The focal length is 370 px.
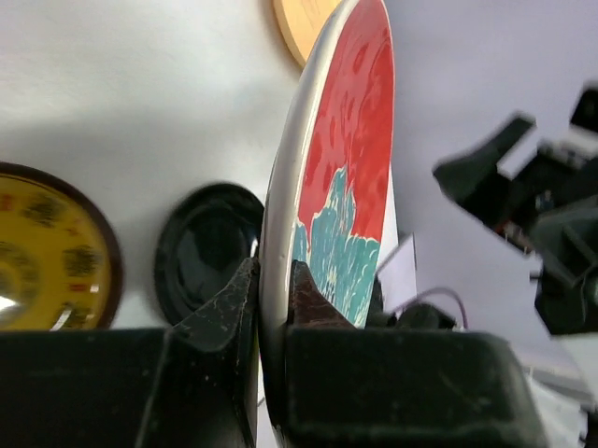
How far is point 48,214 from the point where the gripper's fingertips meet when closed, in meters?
0.182

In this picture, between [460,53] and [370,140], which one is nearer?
[370,140]

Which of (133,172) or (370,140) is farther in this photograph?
(133,172)

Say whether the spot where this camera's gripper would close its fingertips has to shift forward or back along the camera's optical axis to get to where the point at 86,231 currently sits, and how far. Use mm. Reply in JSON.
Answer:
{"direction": "forward", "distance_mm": 108}

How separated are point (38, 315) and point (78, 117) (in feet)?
0.454

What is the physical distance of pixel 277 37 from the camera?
1.383 feet

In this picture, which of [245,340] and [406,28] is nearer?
[245,340]

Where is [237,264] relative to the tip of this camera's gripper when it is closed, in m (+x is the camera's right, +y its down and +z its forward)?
(-0.051, 0.022, 0.236)

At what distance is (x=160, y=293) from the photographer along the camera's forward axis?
300 millimetres

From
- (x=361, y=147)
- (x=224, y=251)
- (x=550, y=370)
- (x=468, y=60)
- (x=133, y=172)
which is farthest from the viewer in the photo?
(x=550, y=370)

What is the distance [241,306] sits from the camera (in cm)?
9.4

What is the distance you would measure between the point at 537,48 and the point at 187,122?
56.3 centimetres

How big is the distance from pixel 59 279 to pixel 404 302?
0.707 meters

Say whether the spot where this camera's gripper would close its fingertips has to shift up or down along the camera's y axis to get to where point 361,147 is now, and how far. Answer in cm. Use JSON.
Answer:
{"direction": "up", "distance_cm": 6.6}

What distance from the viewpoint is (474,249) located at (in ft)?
2.478

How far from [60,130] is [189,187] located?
0.113 metres

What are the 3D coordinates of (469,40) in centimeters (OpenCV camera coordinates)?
(29.7, -31.3, 60.8)

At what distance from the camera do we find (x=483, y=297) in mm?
788

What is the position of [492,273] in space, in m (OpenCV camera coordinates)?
(0.416, 0.096, 0.755)

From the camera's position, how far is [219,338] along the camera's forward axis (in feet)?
0.236

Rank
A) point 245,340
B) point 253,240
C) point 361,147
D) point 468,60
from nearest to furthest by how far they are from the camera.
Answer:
point 245,340
point 361,147
point 253,240
point 468,60

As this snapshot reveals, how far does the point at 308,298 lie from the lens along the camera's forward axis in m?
0.100

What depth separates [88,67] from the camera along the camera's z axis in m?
0.259

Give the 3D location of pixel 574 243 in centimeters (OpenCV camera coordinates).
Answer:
(20.6, 1.1, 26.4)

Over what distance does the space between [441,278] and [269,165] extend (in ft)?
1.877

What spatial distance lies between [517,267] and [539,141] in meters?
0.252

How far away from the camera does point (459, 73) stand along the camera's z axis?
63.5 cm
